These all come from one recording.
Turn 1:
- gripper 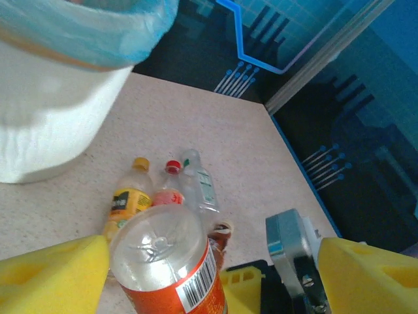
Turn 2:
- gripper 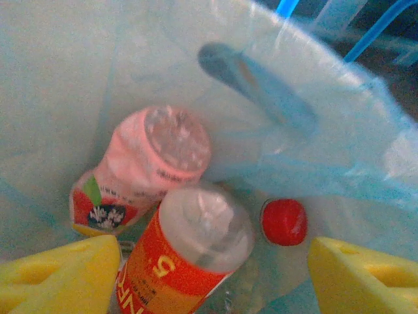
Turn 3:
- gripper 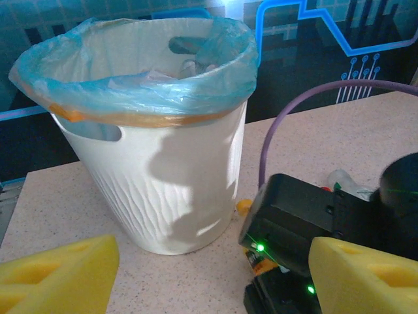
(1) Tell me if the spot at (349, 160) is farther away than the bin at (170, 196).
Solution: Yep
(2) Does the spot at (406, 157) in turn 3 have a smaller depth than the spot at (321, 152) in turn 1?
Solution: Yep
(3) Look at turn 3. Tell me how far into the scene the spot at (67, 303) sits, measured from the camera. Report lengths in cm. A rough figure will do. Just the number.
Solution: 6
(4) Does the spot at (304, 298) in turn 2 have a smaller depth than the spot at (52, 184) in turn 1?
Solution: Yep
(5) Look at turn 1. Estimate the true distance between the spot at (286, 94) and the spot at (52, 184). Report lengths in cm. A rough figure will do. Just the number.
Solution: 82
